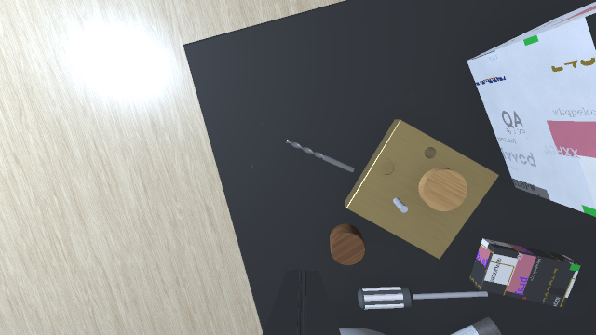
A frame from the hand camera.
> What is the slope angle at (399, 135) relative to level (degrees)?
0 degrees
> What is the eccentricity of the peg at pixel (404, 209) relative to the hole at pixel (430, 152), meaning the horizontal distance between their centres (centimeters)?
5 cm
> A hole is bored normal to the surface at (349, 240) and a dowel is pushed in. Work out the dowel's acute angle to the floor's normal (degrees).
0 degrees
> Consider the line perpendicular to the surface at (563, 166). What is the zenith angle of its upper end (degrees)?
90 degrees
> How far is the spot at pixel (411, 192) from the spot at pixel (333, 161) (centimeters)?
7 cm
